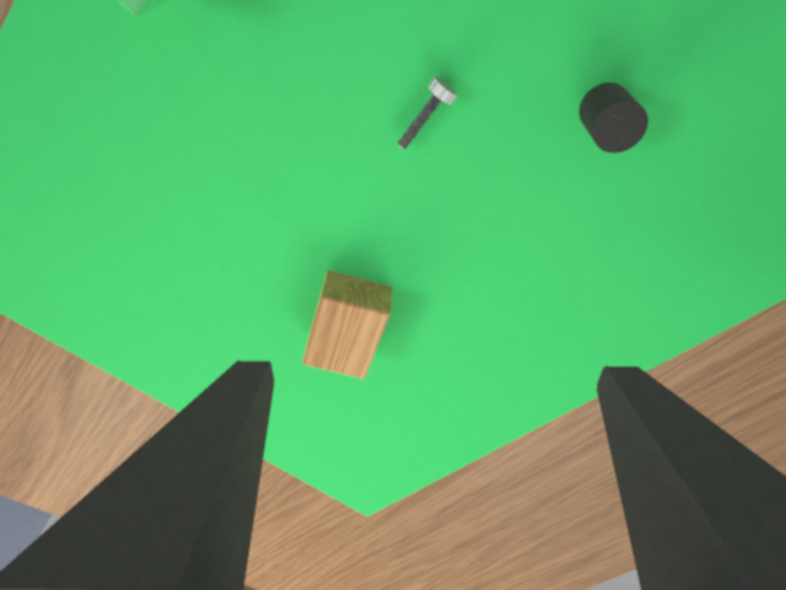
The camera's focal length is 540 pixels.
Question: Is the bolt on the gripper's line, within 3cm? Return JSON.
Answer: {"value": true}

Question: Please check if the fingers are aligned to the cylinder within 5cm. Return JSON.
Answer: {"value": false}

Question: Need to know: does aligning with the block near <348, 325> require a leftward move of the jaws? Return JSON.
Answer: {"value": true}

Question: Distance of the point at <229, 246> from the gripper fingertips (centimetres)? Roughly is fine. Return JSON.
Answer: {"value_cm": 24}

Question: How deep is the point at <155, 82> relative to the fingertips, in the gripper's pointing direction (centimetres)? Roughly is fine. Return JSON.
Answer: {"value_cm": 19}

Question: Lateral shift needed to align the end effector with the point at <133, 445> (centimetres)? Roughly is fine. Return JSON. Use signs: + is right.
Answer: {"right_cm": -23}

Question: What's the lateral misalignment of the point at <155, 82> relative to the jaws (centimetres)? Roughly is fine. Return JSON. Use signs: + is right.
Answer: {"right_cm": -13}

